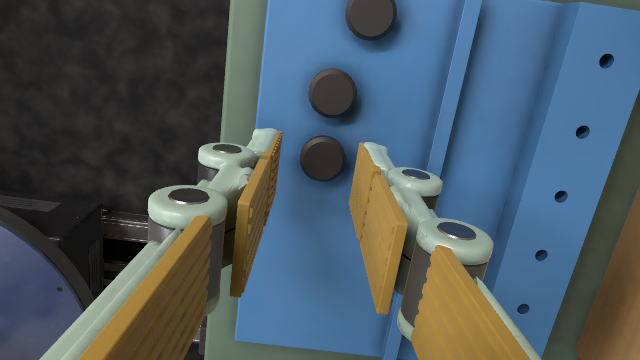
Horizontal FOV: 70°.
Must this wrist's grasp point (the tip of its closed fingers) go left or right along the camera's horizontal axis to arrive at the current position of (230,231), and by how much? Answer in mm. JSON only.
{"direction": "left", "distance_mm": 27}

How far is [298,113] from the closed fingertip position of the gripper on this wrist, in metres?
0.052

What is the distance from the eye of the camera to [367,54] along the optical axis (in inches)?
8.90

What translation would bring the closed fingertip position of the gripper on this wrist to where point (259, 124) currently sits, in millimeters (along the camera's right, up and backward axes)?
(-30, 31, -37)

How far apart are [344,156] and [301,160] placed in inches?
0.87

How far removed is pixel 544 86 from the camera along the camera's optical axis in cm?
22.6

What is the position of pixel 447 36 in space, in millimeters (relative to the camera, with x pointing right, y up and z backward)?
(62, 70, -224)

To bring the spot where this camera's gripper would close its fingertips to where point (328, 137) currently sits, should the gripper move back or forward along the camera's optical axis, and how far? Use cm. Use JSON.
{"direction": "forward", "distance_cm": 3.3}

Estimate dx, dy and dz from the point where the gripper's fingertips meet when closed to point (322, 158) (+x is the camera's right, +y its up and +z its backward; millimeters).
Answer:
(3, 13, -34)

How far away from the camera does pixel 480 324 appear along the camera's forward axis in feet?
0.304

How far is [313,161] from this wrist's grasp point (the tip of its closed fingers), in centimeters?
3.6

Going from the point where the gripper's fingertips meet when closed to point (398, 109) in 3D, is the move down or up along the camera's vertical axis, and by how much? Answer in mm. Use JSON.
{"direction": "up", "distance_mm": 38}

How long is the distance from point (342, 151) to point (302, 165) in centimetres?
2.2

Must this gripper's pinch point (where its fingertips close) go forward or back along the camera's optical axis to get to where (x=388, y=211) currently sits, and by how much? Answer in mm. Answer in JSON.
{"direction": "back", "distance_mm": 56}

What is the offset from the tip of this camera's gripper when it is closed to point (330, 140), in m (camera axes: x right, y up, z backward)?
(0.007, 0.022, -0.032)

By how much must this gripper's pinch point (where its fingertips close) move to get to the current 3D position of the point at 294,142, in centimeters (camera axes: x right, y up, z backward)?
(-1.2, 2.2, -4.0)

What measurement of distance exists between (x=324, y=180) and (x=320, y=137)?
0.023m

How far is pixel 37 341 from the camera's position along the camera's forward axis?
2.381ft

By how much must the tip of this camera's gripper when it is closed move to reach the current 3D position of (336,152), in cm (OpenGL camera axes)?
(1.0, 1.6, -3.3)

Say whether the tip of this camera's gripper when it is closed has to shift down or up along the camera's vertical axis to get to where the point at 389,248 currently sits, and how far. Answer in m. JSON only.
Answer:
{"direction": "down", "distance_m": 0.018}
